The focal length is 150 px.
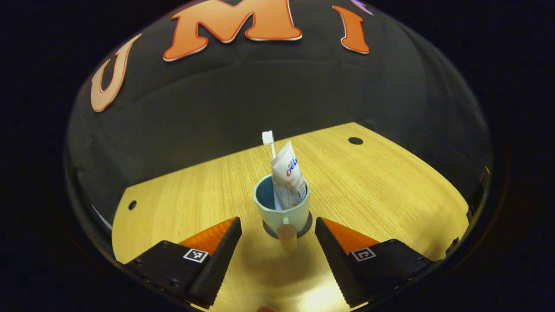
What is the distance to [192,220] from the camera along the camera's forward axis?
9.40 inches

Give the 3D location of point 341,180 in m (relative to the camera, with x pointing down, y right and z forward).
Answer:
(0.063, 0.147, 0.297)

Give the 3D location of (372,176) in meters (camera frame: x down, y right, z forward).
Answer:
(0.053, 0.234, 0.290)

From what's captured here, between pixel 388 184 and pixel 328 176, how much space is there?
0.159m

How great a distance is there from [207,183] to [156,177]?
0.934 ft

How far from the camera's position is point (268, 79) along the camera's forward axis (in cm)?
34.6

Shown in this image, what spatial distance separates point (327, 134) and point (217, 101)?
1.260 feet

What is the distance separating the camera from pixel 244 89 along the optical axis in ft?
1.137

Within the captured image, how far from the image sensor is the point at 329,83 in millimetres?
406

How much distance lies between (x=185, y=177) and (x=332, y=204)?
412 mm

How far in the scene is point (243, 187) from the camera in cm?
31.9

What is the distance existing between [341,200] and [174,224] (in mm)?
374

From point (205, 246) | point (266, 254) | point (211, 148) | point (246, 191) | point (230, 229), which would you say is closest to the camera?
point (205, 246)

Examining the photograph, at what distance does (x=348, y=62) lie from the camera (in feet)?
1.112

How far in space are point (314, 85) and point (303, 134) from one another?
205 millimetres

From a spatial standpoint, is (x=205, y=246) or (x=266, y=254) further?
(x=266, y=254)

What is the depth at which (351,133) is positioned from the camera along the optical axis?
18.88 inches

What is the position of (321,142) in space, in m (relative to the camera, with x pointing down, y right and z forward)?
(-0.050, 0.143, 0.448)

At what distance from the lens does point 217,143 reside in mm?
428

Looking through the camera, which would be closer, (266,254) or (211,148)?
(266,254)

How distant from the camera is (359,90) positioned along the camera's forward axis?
441 mm

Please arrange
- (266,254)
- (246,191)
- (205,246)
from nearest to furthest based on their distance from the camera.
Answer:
(205,246) → (266,254) → (246,191)

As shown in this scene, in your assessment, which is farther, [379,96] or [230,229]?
[379,96]
